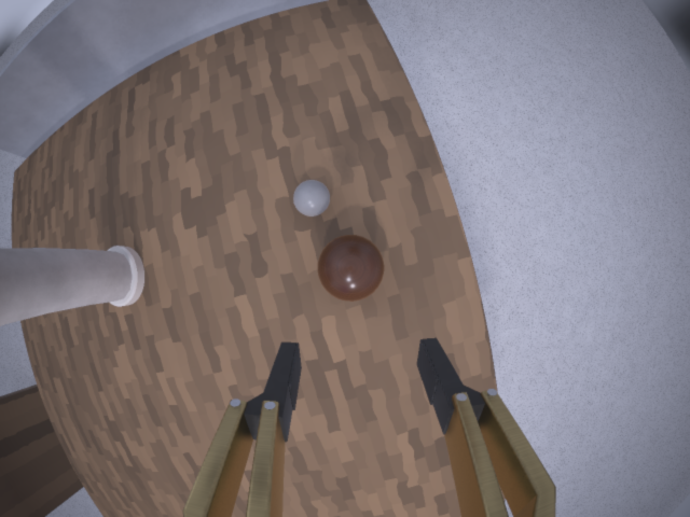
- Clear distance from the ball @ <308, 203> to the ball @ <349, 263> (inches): 1.4
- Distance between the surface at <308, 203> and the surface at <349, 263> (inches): 3.4
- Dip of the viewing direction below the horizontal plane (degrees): 88
